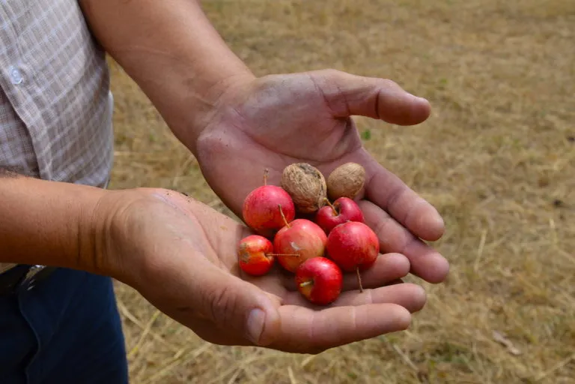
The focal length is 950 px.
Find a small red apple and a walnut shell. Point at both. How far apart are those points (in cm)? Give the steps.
Small red apple: pixel (353, 247), depth ≈ 54.9 cm
Walnut shell: pixel (305, 187), depth ≈ 60.0 cm
Gap in the image plane ≈ 4.4 cm
Depth gap = 60.0 - 54.9 = 5.1 cm
Total distance = √(gap in the image plane² + depth gap²) = √(4.4² + 5.1²) = 6.7 cm
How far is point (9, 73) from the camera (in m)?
0.488
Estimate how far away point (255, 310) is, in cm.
45.3
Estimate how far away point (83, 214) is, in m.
0.491
